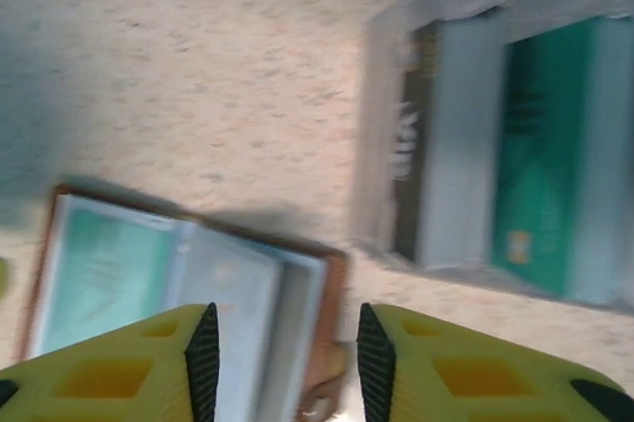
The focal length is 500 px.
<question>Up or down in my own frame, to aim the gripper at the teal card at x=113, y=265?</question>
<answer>down</answer>
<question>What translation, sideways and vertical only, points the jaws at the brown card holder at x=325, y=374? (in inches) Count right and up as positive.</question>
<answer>0.7, -4.8</answer>
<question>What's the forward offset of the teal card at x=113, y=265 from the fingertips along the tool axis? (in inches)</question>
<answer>4.9</answer>
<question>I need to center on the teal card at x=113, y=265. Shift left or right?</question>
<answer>left</answer>
